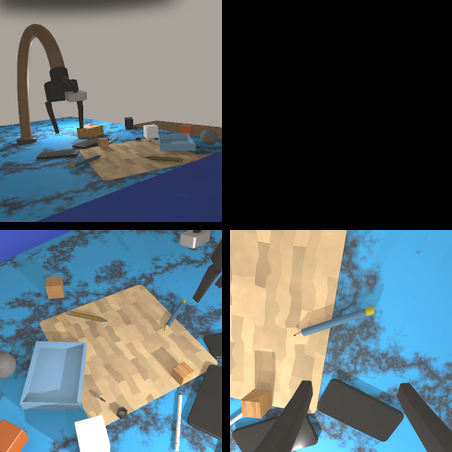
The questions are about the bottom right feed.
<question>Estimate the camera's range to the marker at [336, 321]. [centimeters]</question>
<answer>17.9 cm</answer>
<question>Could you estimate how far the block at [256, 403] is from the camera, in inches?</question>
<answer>7.5 in</answer>
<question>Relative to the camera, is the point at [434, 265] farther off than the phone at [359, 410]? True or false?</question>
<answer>False</answer>
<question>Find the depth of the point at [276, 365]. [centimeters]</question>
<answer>21.1 cm</answer>
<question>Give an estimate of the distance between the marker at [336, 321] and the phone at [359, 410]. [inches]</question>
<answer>6.1 in</answer>
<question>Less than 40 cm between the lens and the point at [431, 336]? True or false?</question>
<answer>True</answer>
